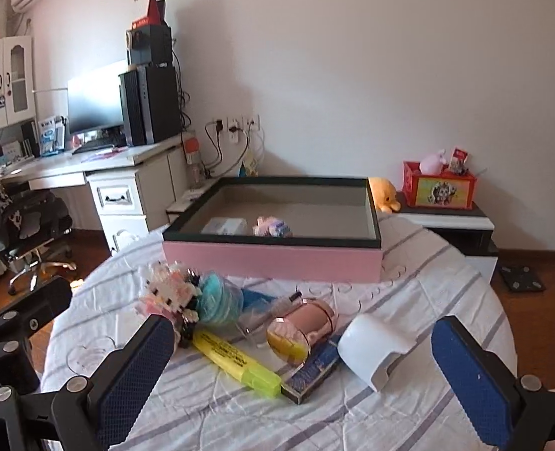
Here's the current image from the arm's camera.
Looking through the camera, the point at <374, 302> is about 32.5 centimetres away.
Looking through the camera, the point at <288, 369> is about 25.6 centimetres away.
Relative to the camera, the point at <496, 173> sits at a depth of 133.7 centimetres.
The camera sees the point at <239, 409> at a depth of 21.7 centimetres.
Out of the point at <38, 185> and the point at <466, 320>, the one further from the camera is the point at <38, 185>.
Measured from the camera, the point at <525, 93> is 111.3 centimetres away.
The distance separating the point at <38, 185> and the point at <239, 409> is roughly 170.7 centimetres.
